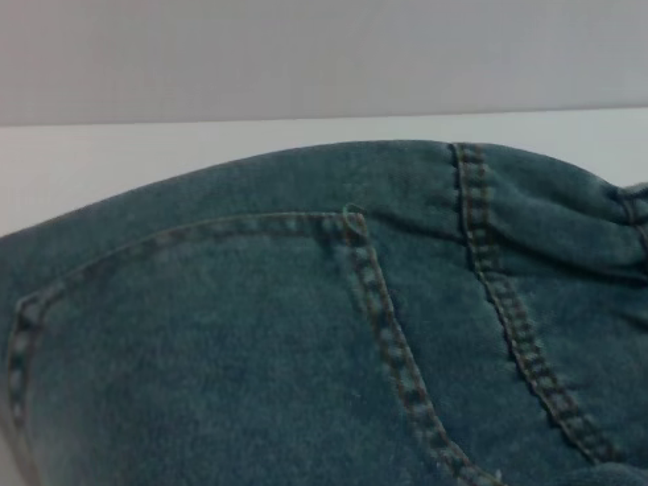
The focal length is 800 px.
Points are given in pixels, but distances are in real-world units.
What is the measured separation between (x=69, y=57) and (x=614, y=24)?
0.361 m

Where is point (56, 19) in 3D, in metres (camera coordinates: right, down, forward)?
(-0.123, -0.103, 0.373)

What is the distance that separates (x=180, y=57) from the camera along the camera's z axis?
1.356ft

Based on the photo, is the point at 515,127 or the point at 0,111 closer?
the point at 0,111

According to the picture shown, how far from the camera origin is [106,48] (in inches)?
15.42

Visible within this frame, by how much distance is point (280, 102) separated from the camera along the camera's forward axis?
460mm

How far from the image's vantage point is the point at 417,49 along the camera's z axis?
488 millimetres

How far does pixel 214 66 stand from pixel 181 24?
31 millimetres

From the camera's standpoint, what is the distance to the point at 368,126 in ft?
1.635

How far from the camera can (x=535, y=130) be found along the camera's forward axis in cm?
53.2

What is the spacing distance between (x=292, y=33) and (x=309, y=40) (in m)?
0.012

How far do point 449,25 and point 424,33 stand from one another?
1.8 centimetres

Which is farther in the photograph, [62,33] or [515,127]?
[515,127]

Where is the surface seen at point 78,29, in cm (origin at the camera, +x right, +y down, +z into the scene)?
(-11.5, -10.0, 38.1)

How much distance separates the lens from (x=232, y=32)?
421 mm

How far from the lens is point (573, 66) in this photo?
1.806 ft

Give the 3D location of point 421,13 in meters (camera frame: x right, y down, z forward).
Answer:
(0.058, -0.136, 0.475)

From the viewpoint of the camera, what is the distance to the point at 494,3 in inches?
19.47

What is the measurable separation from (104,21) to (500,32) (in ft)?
0.823

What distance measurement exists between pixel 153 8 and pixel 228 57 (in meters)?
0.050
